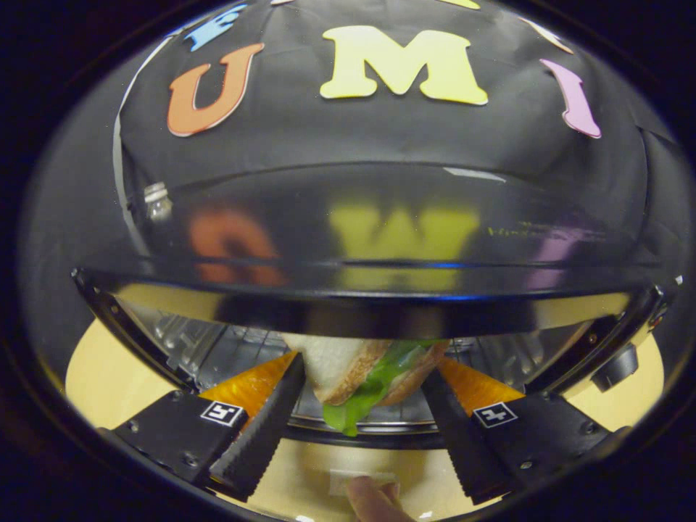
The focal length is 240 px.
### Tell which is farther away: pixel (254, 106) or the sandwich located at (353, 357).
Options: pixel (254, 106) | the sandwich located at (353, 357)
pixel (254, 106)

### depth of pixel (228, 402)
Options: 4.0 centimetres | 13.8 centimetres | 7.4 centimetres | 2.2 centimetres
7.4 centimetres

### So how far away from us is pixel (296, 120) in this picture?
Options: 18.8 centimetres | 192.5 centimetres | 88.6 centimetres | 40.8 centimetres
40.8 centimetres

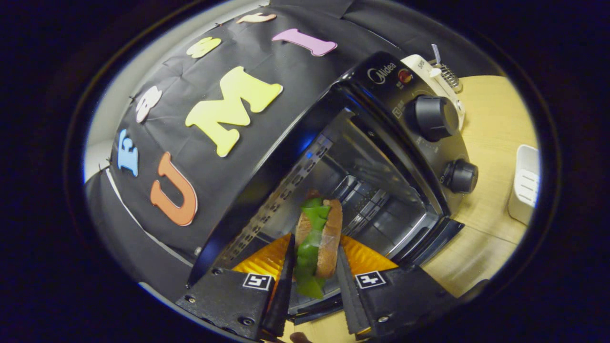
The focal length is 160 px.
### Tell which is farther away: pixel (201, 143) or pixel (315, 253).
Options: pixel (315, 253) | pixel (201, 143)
pixel (201, 143)

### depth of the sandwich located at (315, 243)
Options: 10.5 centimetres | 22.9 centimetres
10.5 centimetres

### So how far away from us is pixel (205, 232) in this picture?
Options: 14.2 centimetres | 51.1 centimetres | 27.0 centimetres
51.1 centimetres

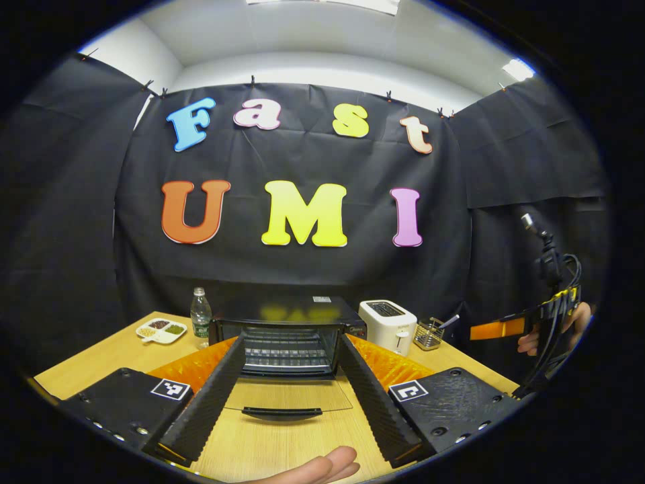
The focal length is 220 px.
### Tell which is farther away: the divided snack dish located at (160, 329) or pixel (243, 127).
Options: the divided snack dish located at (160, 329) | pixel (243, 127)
pixel (243, 127)

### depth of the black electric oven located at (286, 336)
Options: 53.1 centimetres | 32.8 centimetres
53.1 centimetres

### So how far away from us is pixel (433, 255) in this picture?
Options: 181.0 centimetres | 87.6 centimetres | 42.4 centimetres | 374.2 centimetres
87.6 centimetres

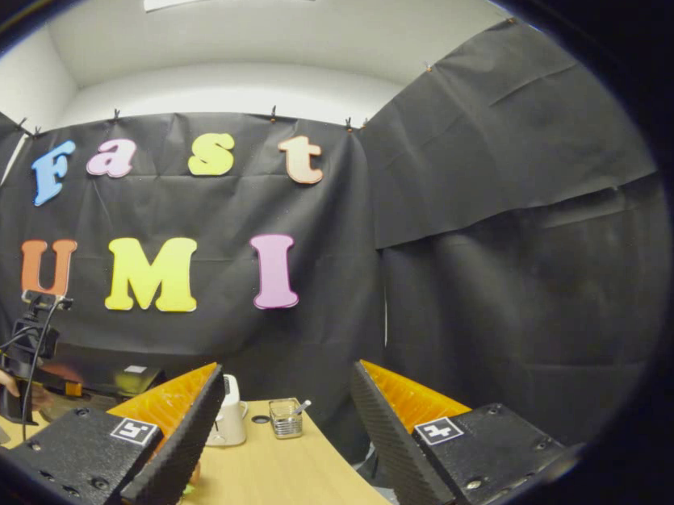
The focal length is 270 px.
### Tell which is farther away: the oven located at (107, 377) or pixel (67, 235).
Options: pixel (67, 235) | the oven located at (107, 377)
pixel (67, 235)

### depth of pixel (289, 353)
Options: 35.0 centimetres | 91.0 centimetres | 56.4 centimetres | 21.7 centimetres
91.0 centimetres

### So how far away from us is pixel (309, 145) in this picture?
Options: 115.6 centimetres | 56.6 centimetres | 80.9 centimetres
115.6 centimetres

